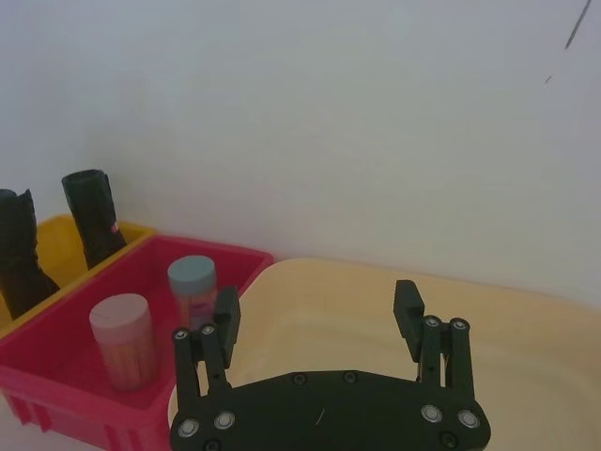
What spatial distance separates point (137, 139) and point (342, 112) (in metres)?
0.265

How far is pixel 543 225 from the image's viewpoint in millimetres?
338

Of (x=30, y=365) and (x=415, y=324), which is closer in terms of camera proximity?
(x=415, y=324)

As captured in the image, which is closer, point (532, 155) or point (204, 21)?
point (532, 155)

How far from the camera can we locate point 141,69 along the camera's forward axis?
422mm

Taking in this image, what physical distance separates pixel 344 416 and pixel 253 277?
307mm

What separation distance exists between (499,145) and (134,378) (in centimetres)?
39.5

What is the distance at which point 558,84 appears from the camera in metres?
0.287

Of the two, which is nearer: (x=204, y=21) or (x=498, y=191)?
(x=498, y=191)

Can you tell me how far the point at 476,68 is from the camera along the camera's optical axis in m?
0.304

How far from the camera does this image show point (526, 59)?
0.288 metres

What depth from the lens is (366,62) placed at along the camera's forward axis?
1.100 ft

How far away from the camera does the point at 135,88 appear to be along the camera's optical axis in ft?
1.421

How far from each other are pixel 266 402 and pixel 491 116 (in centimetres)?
30.8

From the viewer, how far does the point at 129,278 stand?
1.470 feet

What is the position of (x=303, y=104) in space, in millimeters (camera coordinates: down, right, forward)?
(-123, 1, 377)

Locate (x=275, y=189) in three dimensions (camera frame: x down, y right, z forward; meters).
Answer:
(-0.042, -0.031, 0.430)

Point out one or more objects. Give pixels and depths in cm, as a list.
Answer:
- beige basin (526, 329): 37.5 cm
